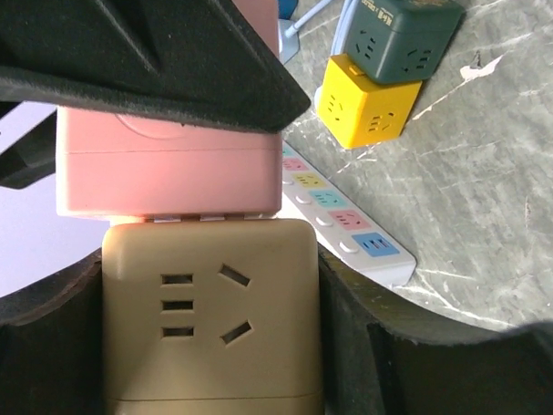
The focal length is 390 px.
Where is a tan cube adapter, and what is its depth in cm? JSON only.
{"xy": [213, 350], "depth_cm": 9.8}
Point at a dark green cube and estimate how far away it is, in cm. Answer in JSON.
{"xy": [406, 15], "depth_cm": 26.9}
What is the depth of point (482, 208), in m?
0.293
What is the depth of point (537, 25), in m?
0.244
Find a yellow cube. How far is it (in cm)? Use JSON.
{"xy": [363, 109], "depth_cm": 31.7}
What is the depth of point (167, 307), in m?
0.100
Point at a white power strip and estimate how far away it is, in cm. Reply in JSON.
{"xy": [314, 202], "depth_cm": 41.7}
